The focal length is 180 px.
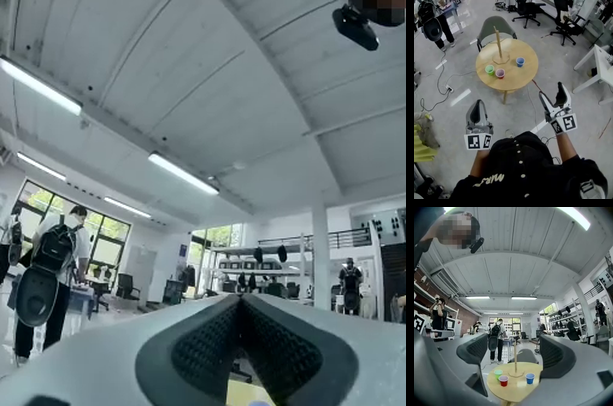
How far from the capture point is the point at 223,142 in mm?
2406

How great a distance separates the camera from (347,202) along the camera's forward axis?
8.063 ft

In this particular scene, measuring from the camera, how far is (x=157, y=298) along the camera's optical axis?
575.2cm

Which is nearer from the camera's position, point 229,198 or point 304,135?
point 304,135

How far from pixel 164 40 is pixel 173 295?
6.52m

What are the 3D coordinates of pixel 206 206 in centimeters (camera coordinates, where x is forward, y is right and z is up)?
(447.6, 8.3, -8.9)

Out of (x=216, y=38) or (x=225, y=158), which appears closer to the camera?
(x=216, y=38)

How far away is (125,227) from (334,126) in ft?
20.36

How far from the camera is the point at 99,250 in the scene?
5423mm

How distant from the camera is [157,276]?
5895mm

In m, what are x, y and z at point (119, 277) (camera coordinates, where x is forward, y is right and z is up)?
(4.836, -2.355, -2.037)

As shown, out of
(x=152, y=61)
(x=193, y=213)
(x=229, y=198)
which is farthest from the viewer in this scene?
(x=193, y=213)

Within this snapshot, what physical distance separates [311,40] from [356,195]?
2505mm

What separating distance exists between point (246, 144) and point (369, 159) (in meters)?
1.80

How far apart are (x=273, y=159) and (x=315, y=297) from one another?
222.9 centimetres

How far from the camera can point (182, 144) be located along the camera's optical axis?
2.65 m

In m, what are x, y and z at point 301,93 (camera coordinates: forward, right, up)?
(1.467, 0.934, 1.110)

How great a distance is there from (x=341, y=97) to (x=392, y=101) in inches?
22.55

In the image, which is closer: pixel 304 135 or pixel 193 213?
pixel 304 135

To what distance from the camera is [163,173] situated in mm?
3455

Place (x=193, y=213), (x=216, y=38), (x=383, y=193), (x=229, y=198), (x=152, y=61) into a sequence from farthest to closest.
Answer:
(x=193, y=213), (x=229, y=198), (x=383, y=193), (x=152, y=61), (x=216, y=38)

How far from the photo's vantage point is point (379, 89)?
3.468 ft

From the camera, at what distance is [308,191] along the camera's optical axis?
294.5cm
